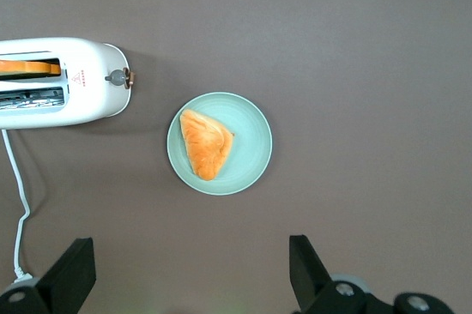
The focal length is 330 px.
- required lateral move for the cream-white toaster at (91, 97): left
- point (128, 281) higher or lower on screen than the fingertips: lower
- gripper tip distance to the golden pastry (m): 0.447
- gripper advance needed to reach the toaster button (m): 0.353
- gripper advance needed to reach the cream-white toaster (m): 0.335
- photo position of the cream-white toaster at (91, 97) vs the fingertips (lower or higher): higher
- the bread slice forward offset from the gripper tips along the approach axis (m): 0.275
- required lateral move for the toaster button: left
